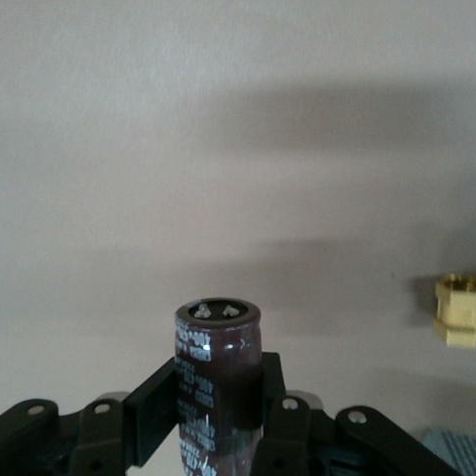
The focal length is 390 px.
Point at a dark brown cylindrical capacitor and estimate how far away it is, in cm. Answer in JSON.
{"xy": [218, 339], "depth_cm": 12.1}
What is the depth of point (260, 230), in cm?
22.4
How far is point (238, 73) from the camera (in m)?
0.20
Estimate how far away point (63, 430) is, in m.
0.11
